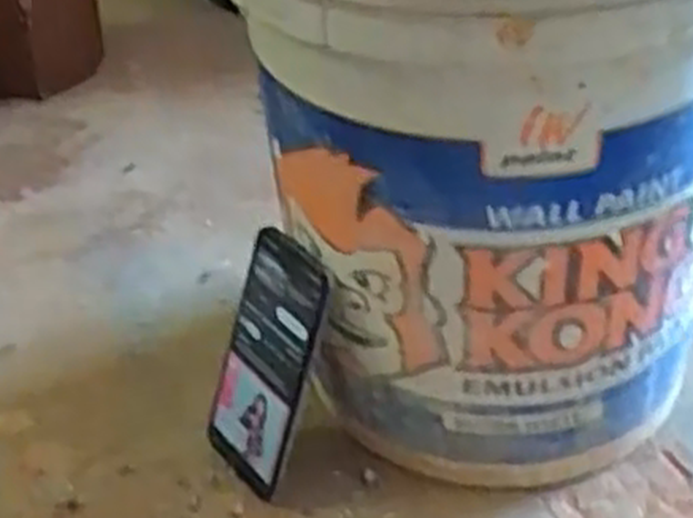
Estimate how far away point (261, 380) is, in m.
0.641
